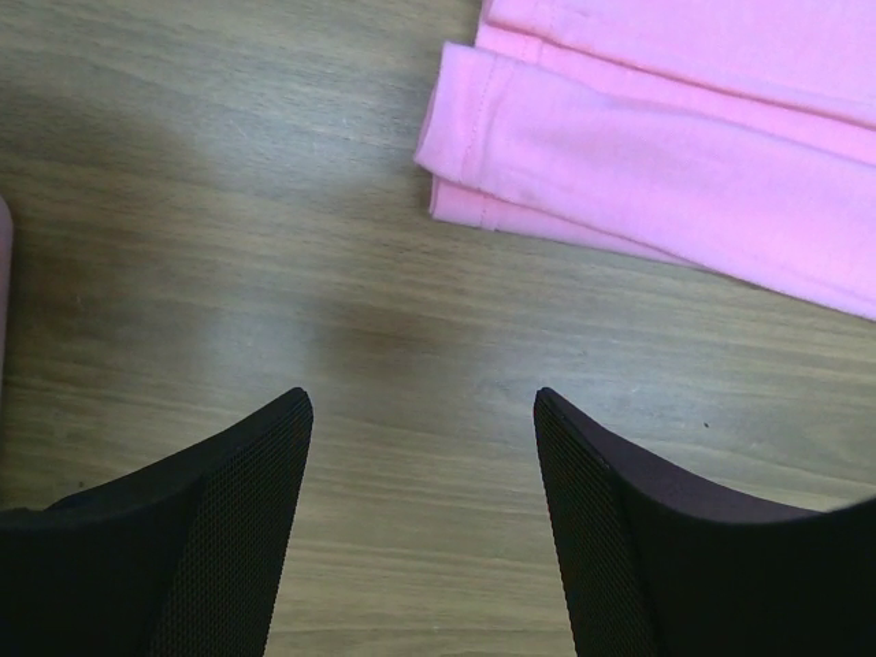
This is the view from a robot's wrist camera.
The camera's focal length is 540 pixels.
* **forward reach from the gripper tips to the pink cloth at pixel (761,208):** 3.3in
